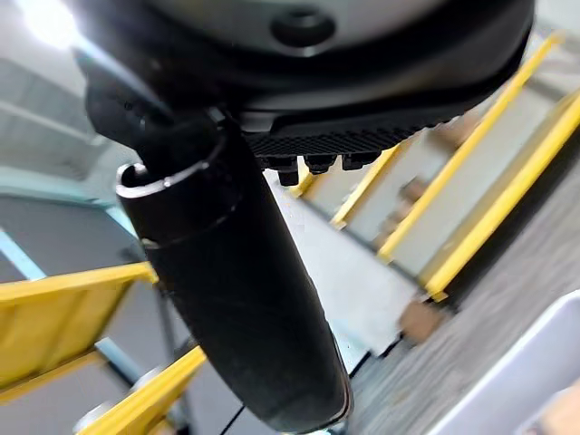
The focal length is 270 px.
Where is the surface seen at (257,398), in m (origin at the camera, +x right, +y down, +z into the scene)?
(-0.008, 0.044, 0.069)

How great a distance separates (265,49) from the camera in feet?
0.144

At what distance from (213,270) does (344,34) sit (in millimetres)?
48

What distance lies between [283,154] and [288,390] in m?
0.064

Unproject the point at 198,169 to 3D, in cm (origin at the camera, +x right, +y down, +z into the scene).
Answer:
(-1.7, -1.1, 5.1)

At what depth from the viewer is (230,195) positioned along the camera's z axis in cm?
5.4

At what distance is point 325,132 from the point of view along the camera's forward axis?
64 millimetres

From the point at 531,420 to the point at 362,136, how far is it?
57.1cm

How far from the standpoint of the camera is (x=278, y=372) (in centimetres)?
6.4

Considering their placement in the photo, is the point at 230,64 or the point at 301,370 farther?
the point at 301,370

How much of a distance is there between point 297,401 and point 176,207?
59mm

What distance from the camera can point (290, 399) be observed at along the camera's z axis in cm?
7.1

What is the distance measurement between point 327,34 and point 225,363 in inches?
2.75

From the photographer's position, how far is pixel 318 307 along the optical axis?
7.3 cm

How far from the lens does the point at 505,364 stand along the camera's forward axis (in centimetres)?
41.1

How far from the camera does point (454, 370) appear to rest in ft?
4.281

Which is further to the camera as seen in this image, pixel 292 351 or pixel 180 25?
pixel 292 351

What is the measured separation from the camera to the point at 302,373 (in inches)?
2.69

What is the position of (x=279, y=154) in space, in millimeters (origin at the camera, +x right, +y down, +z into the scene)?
(-3, -21, 81)

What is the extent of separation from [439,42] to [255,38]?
0.095 ft
